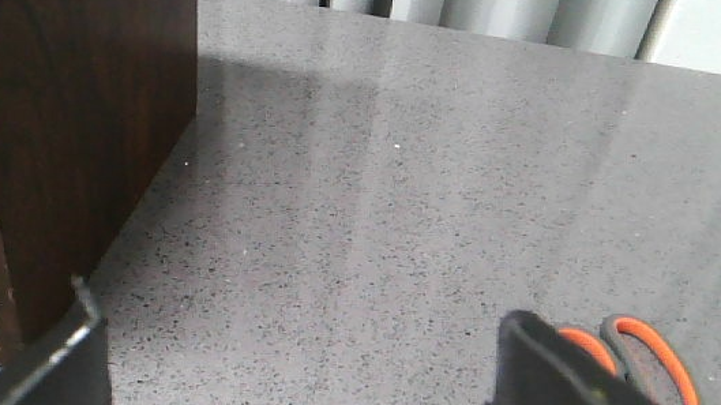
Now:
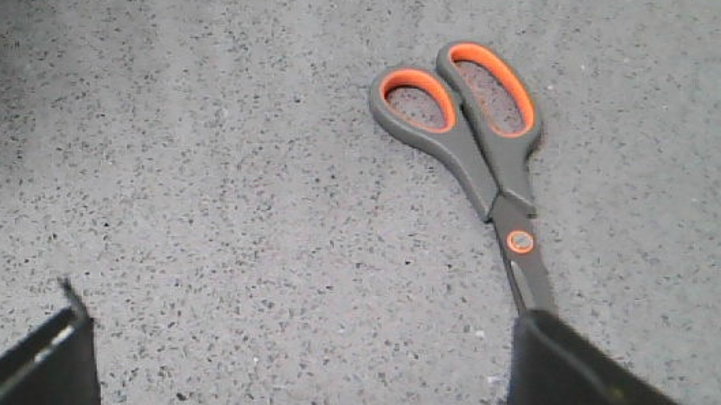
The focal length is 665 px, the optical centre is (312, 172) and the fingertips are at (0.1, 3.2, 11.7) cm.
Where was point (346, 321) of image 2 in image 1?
out of view
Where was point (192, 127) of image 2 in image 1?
[373, 335]
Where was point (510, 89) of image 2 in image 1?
[672, 371]
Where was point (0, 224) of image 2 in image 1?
[204, 381]
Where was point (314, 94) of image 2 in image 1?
[483, 331]
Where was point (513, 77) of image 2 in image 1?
[676, 360]
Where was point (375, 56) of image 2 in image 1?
[542, 310]
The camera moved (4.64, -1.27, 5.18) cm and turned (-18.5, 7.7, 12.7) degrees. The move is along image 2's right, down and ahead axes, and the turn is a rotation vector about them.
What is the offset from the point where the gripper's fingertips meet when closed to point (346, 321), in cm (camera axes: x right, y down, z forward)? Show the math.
In image 1: out of view, so can't triangulate
Depth ≈ 26.4 cm
Right of the camera = (x - centre x) * depth / focal length = (346 - 312) * 26.4 / 665 = 1.3 cm
Down from the camera = (y - centre y) * depth / focal length = (321 - 172) * 26.4 / 665 = 5.9 cm
From the fingertips = (right, down, depth) - fingertips = (1.3, 5.9, 26.4) - (0.1, 3.2, 11.7) = (1.2, 2.7, 14.7) cm
Between the fingers? no
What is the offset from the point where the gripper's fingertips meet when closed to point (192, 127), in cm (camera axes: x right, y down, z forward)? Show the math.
In image 1: (373, 335)
Lens distortion: small
Without the rotation = (373, 335) rotated by (18.5, -7.7, -12.7) degrees = (293, 111)
Shift in x = 293 - 192 = 101 px
Pixels from centre = 293 - 312 = -19 px
Depth = (focal length * move right - pixels from centre * move ahead) / shift = (665 * 4.64 - (-19) * 5.18) / 101 = (3085.6 - (-98.42)) / 101 = 3184.02 / 101 = 31.5 cm
Right of the camera = (x - centre x) * depth / focal length = (192 - 312) * 31.5 / 665 = -5.7 cm
Down from the camera = (y - centre y) * depth / focal length = (127 - 172) * 31.5 / 665 = -2.1 cm
From the fingertips = (right, down, depth) - fingertips = (-5.7, -2.1, 31.5) - (0.1, 3.2, 11.7) = (-5.8, -5.3, 19.8) cm
Between the fingers? no
